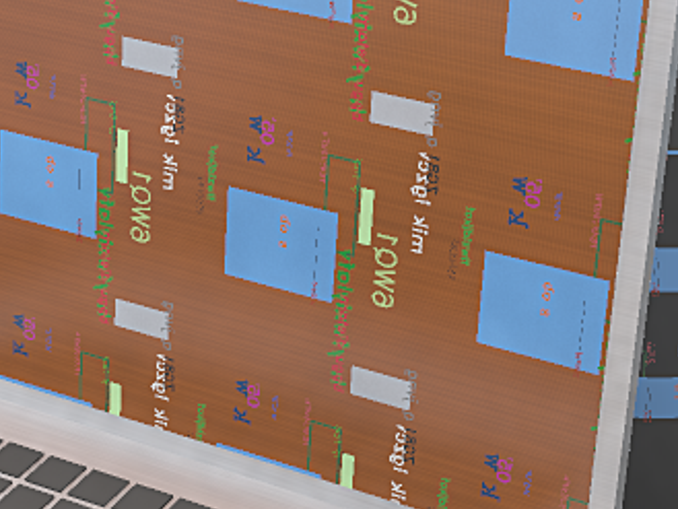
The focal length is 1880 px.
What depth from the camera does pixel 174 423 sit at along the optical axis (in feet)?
2.298

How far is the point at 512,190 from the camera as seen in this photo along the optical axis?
0.603 meters

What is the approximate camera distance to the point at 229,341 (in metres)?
0.677

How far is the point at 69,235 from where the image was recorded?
2.294ft

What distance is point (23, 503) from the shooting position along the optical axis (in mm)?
681

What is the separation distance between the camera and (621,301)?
59.6cm

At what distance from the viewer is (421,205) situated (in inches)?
24.46

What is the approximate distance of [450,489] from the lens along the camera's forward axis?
0.648 meters
